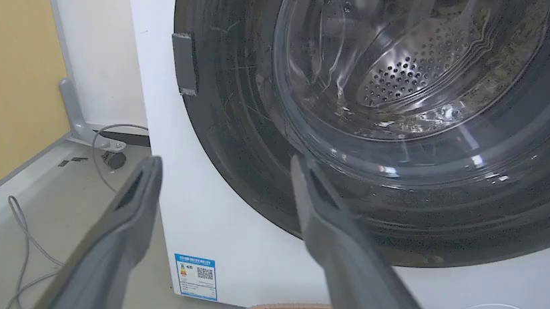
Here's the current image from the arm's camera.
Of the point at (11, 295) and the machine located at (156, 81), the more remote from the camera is the point at (11, 295).
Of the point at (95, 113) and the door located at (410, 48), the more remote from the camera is the point at (95, 113).
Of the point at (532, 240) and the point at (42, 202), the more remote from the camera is the point at (42, 202).
